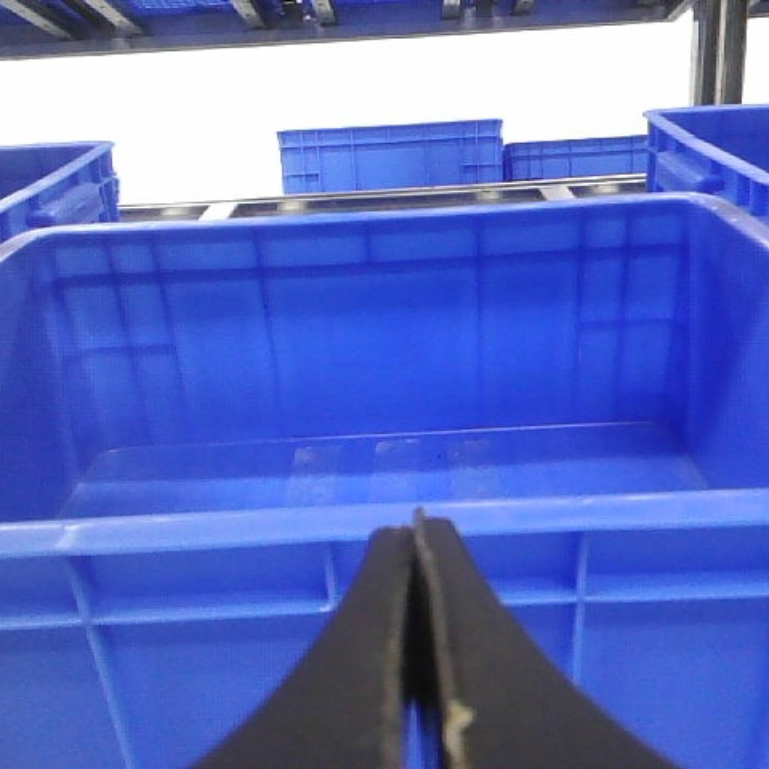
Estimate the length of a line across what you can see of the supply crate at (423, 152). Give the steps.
Real size ~ 42.2 cm
Edge pixels: (282, 162), (502, 150)
Size in pixels = sqrt((502 - 282)**2 + (162 - 150)**2) = 220 px
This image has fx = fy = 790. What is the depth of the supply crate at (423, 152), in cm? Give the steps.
Distance = focal length * real size / size in pixels = 790 * 42.2 / 220 = 151.5 cm
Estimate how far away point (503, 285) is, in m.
0.508
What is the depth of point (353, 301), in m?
0.509
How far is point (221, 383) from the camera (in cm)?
53.4
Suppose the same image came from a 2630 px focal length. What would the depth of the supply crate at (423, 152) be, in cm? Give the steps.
Distance = focal length * real size / size in pixels = 2630 * 42.2 / 220 = 504.5 cm
